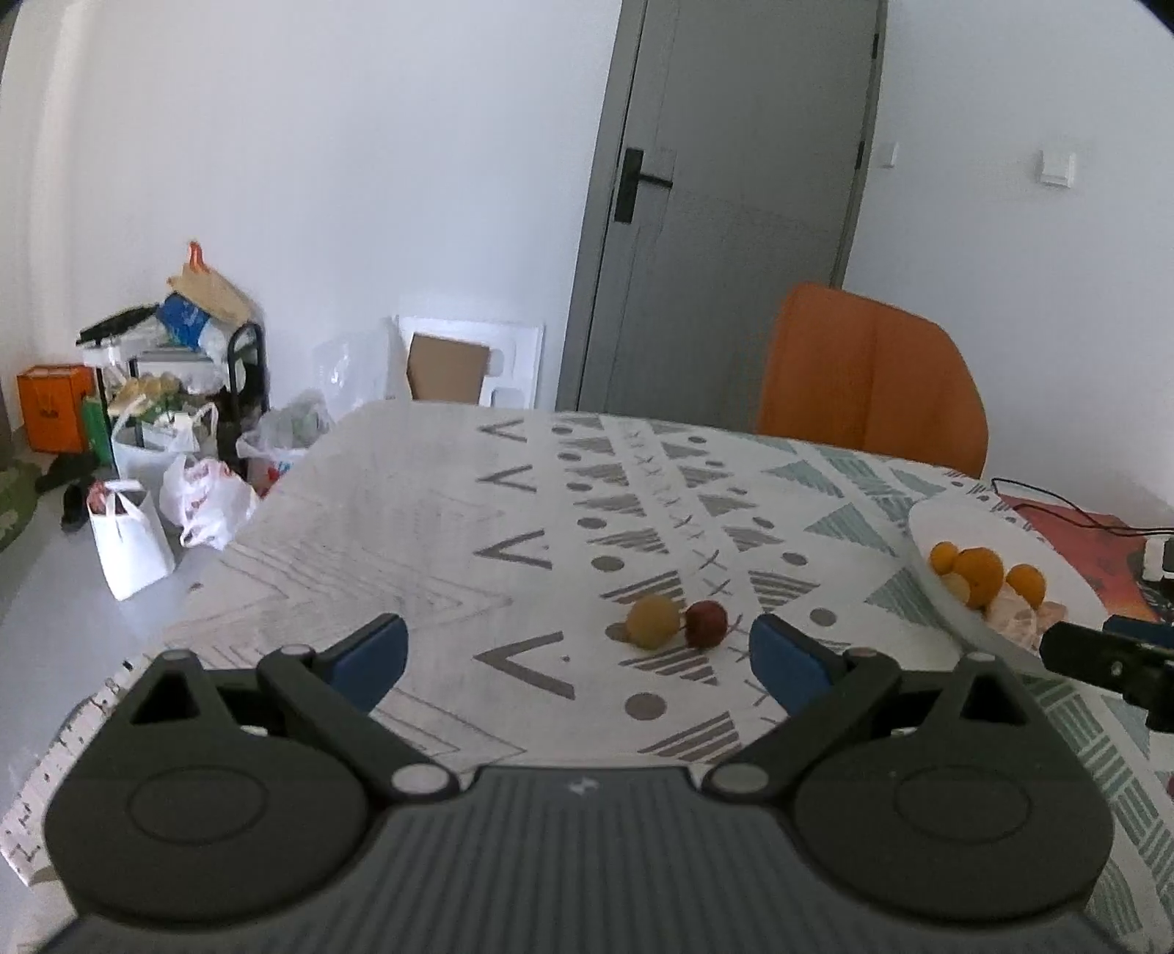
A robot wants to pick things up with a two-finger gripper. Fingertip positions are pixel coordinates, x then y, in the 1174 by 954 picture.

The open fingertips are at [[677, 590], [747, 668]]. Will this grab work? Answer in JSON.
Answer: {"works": true}

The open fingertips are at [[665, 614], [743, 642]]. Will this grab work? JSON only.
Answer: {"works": false, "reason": "blocked"}

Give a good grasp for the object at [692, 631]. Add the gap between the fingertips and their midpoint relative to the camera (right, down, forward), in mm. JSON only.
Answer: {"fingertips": [[696, 592], [709, 670]], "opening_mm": 60, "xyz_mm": [62, 72, 274]}

